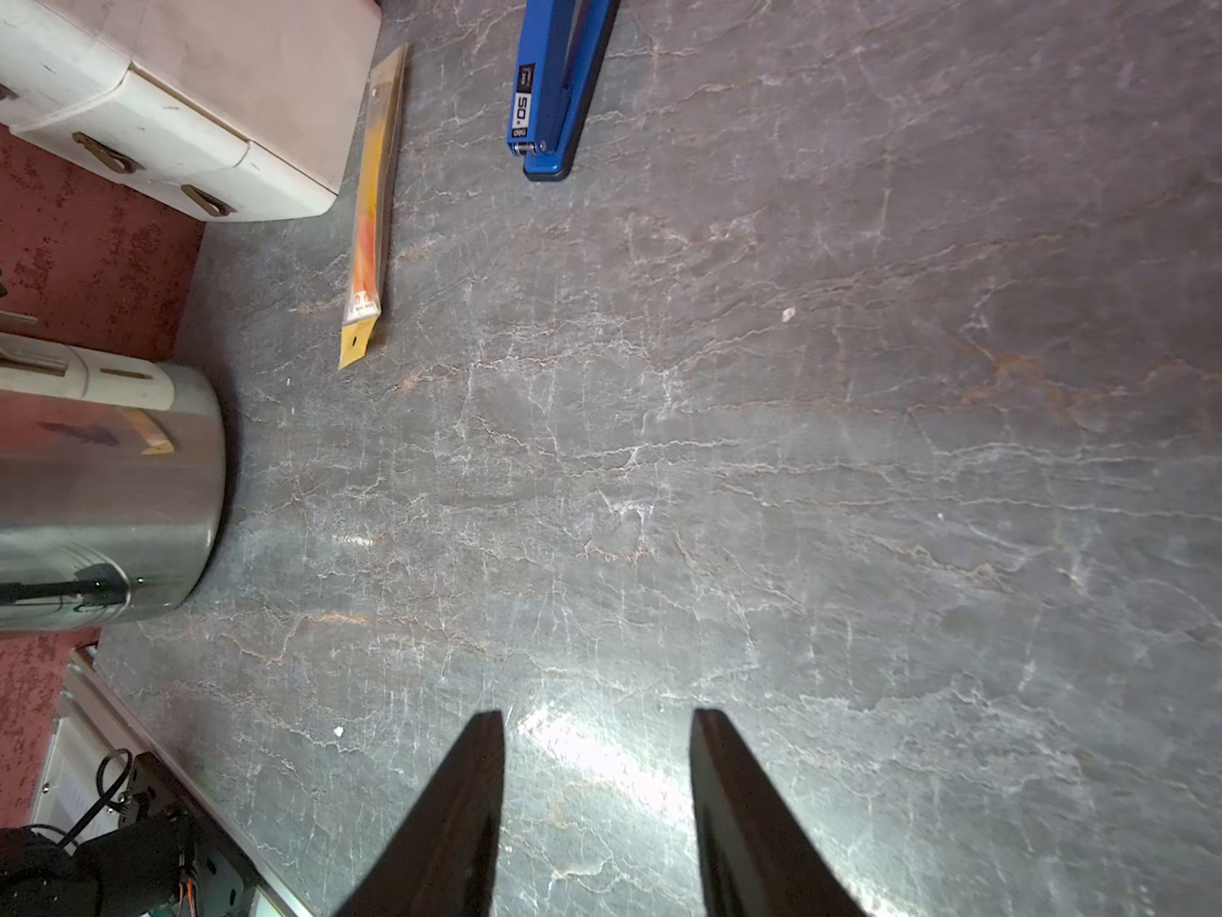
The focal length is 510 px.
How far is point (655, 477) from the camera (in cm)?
28.7
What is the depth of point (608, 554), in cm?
29.4
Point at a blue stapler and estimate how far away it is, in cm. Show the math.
Position in the image: (555, 43)
Opposite edges: (514, 79), (592, 93)
Size in pixels = √((592 − 514)² + (93 − 79)²) = 79 px
True size ≈ 5.2 cm
Distance = focal length × true size / size in pixels = 510 × 5.2 / 79 = 33.6 cm
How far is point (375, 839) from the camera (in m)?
0.347
